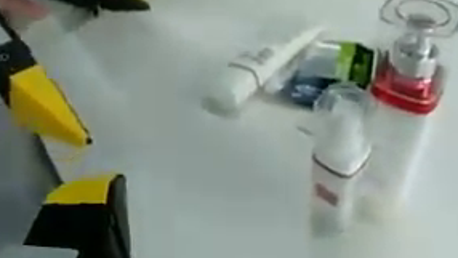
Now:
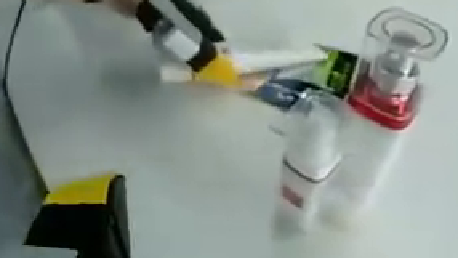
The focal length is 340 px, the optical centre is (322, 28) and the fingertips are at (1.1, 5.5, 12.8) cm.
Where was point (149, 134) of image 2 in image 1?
[177, 145]
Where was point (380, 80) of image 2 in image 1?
[400, 65]
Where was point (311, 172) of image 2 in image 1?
[342, 167]
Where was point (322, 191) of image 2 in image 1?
[355, 186]
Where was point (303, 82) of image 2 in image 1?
[325, 78]
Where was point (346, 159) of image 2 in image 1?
[376, 150]
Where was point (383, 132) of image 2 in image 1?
[410, 118]
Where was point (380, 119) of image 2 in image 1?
[405, 105]
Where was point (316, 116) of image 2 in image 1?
[340, 109]
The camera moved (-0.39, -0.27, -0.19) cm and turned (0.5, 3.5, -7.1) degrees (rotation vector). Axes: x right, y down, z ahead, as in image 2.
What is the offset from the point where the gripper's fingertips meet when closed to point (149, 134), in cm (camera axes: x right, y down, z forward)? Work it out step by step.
Same point in image 1: (177, 145)
Lens distortion: too large to triangulate
Depth ≈ 27.0 cm
Right of the camera ≈ -15.8 cm
Down from the camera ≈ 9.6 cm
From the fingertips = (right, down, depth) − fingertips = (-15.8, 9.6, 27.0) − (1.1, 5.5, 12.8) = (-16.9, 4.1, 14.2) cm
Would closing now pinch that exact spot? no
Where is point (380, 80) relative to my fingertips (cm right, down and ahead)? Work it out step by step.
Same point in image 1: (400, 65)
Lens distortion: small
Without the rotation = (400, 65) rotated by (-0.5, -3.5, 7.1) degrees = (373, 76)
Shift in x = 373 − 380 = -7 px, too small to triangulate
Depth ≈ 17.0 cm
Right of the camera = (x − centre x) × depth ÷ focal length = (380 − 322) × 17.0 ÷ 340 = 2.9 cm
Down from the camera = (y − centre y) × depth ÷ focal length = (80 − 28) × 17.0 ÷ 340 = 2.6 cm
From the fingertips = (right, down, depth) − fingertips = (2.9, 2.6, 17.0) − (1.1, 5.5, 12.8) = (1.8, -2.9, 4.2) cm
Would closing now pinch that exact spot? no
